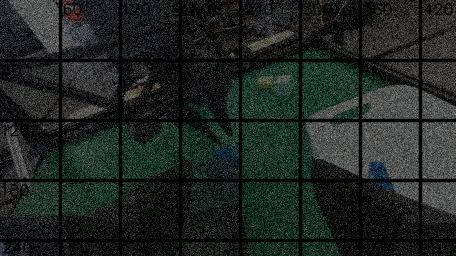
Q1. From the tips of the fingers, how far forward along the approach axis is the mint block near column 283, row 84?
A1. Around 355 millimetres to go.

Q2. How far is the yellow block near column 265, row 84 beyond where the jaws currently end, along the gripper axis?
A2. 399 millimetres along the approach axis.

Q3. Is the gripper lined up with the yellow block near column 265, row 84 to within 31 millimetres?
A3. nope

